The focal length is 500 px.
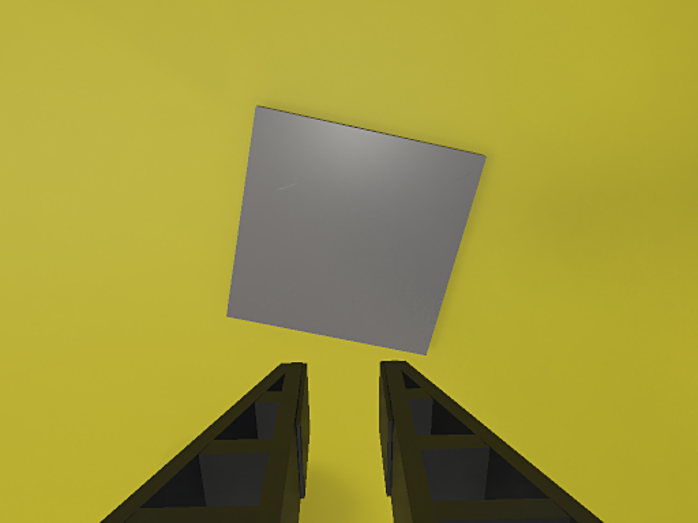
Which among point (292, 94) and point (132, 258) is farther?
point (132, 258)

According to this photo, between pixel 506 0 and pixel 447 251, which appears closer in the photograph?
pixel 506 0

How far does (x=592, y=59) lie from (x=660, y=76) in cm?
2.6

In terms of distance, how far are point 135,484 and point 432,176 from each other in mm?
205

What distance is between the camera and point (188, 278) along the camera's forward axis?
20.8 centimetres

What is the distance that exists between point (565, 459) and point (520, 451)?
0.022 m

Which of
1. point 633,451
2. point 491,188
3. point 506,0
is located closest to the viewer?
point 506,0

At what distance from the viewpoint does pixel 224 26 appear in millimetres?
175

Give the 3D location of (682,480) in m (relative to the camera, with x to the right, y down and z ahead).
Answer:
(0.159, 0.104, 0.240)

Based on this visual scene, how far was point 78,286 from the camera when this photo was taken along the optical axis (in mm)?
211

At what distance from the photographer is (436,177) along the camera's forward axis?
0.187 meters

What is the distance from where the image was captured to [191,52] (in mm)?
178

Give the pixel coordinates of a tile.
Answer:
(348, 230)

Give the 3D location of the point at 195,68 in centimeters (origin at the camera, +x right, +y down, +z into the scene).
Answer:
(-5.5, -6.9, 18.0)

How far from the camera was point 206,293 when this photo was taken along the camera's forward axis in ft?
0.691

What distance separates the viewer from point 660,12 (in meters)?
0.171

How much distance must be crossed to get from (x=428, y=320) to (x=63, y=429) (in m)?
0.178

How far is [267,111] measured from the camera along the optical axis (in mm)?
180
